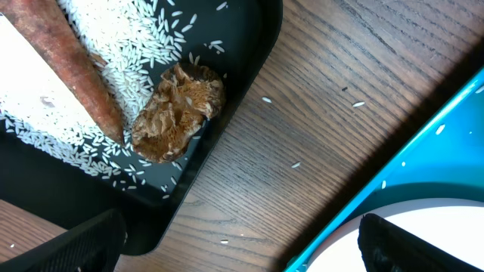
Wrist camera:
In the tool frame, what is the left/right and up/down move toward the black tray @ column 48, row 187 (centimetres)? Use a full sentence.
The gripper should go 13.7 centimeters to the left and 3.6 centimeters down.
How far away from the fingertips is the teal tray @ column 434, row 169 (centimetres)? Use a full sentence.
From the fingertips, the distance to the teal tray @ column 434, row 169 comes to 14.0 centimeters.
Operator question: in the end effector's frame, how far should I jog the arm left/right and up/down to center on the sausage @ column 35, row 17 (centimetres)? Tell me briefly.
You'd move 10.7 centimeters to the left and 7.2 centimeters up.
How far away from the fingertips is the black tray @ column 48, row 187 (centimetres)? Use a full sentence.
From the fingertips, the distance to the black tray @ column 48, row 187 comes to 15.8 centimeters.
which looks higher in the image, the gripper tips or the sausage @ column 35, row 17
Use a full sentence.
In the image, the sausage @ column 35, row 17 appears higher than the gripper tips.
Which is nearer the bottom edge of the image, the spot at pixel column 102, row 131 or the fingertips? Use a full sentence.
The fingertips are closer to the bottom edge than the spot at pixel column 102, row 131.
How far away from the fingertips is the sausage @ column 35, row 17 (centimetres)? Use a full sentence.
From the fingertips, the distance to the sausage @ column 35, row 17 comes to 14.6 centimeters.
